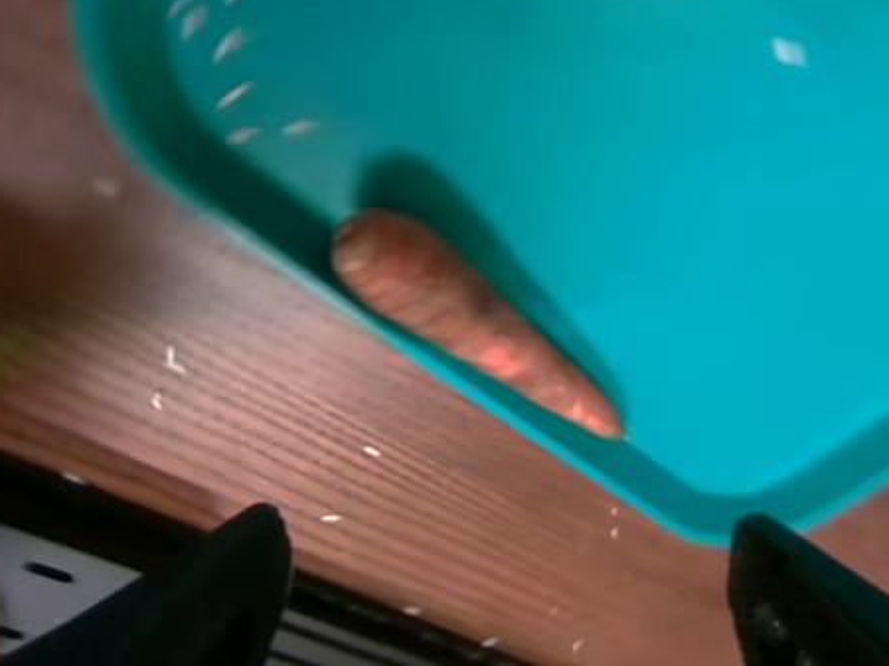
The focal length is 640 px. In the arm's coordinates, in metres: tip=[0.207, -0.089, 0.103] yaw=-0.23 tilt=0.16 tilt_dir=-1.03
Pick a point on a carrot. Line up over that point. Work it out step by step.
Carrot: pixel (402, 269)
Where the gripper would land: (467, 222)
Gap right in the picture ≈ -0.018 m
Gap up in the picture ≈ -0.001 m
Picture right, in the arm's axes = (cos(yaw), sin(yaw)) = (cos(-0.23), sin(-0.23)) = (0.974, -0.228)
Picture up, in the arm's axes = (-sin(yaw), cos(yaw)) = (0.228, 0.974)
Move = gap right × picture right + gap up × picture up = -0.018 × (0.974, -0.228) + (-0.001) × (0.228, 0.974) = (-0.018, 0.003) m
New position = tip + move = (0.207, -0.089) + (-0.018, 0.003) = (0.189, -0.086) m
Length of the move = √((-0.018)² + 0.003²) = 0.018 m
Lined up before the move (within 0.02 m)? 0.018 < 0.02, so yes
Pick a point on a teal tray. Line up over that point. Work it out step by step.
Teal tray: pixel (807, 222)
Where the gripper would land: (467, 222)
Gap right in the picture ≈ 0.106 m
Gap up in the picture ≈ -0.004 m
Picture right, in the arm's axes = (cos(yaw), sin(yaw)) = (cos(-0.23), sin(-0.23)) = (0.974, -0.228)
Picture up, in the arm's axes = (-sin(yaw), cos(yaw)) = (0.228, 0.974)
Move = gap right × picture right + gap up × picture up = 0.106 × (0.974, -0.228) + (-0.004) × (0.228, 0.974) = (0.102, -0.028) m
New position = tip + move = (0.207, -0.089) + (0.102, -0.028) = (0.309, -0.117) m
Length of the move = √(0.102² + (-0.028)²) = 0.106 m
Lined up before the move (within 0.02 m)? 0.106 ≥ 0.02, so no
